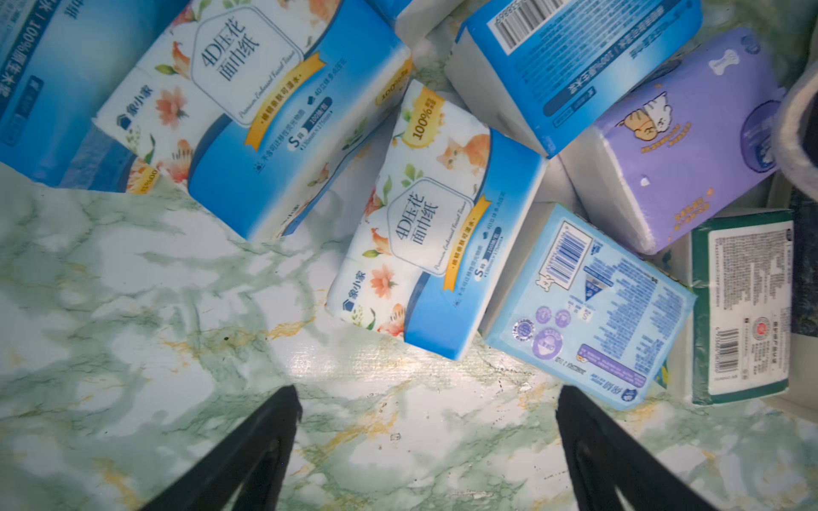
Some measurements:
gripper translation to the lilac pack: 6.4 in right; 2.0 in up; 5.0 in forward
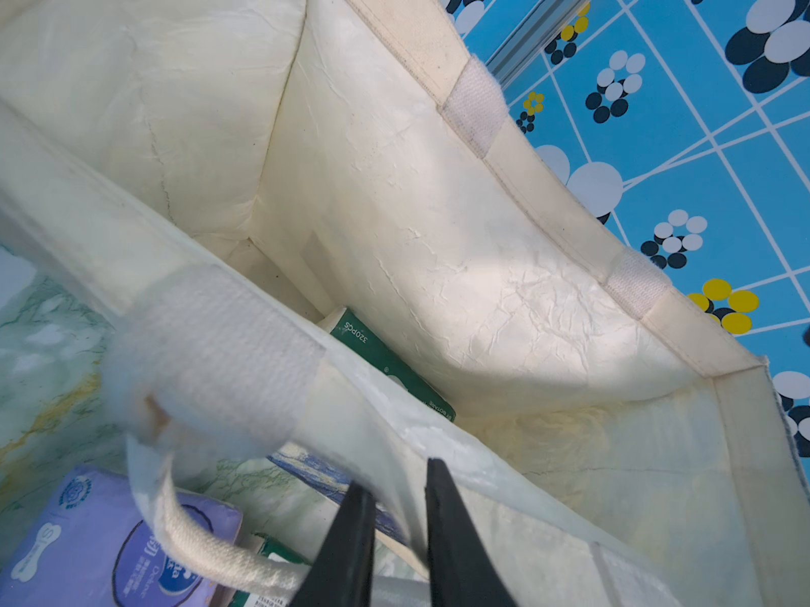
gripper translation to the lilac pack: 6.1 in left; 4.2 in down; 1.3 in forward
